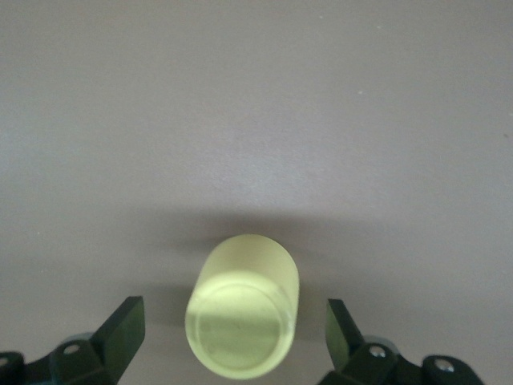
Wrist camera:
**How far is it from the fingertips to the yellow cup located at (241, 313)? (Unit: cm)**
0.8 cm

